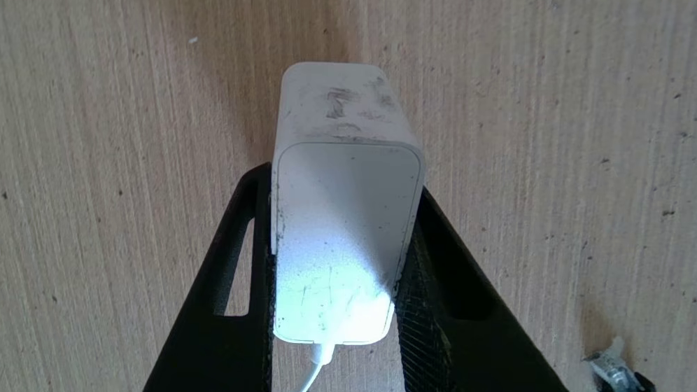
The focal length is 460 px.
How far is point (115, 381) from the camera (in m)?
0.173
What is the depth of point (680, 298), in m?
0.165
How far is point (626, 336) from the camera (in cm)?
16.9
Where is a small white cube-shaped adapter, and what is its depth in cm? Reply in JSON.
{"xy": [346, 184], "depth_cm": 9.2}
